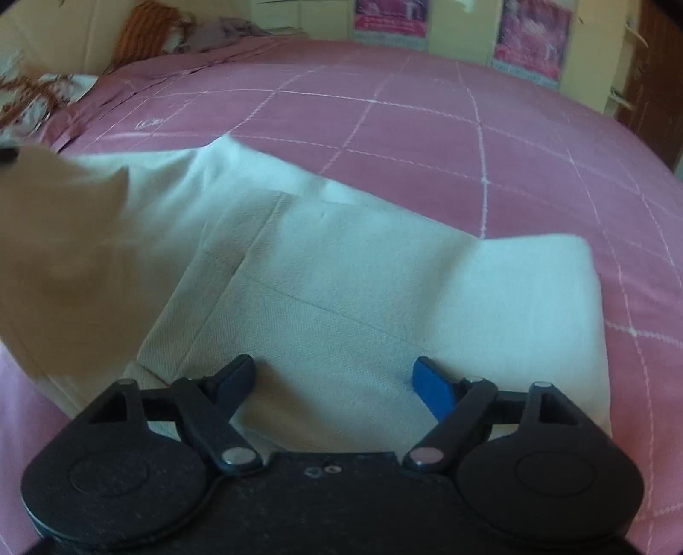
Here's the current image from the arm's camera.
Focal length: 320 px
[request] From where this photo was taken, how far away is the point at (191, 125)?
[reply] 14.6 inches
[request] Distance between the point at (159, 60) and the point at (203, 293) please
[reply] 36.3 inches
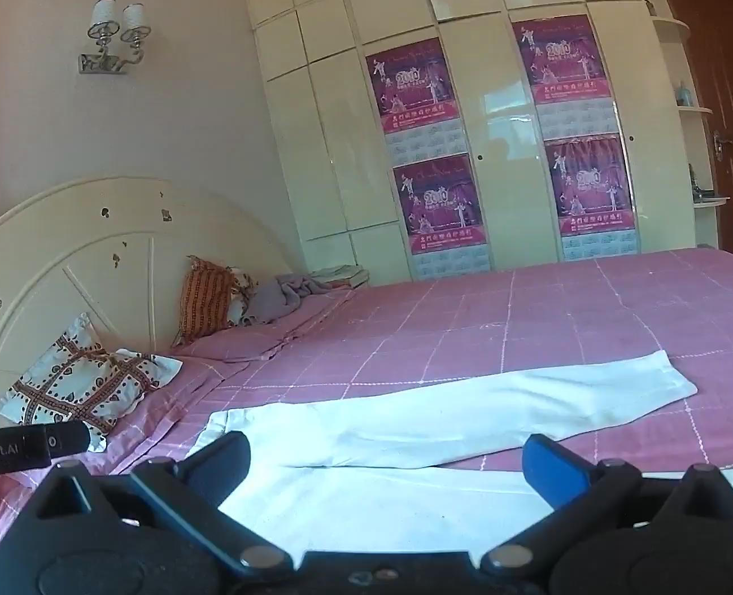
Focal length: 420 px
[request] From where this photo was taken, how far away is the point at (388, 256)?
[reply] 85.9 inches
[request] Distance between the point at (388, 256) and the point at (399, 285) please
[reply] 22.5 inches
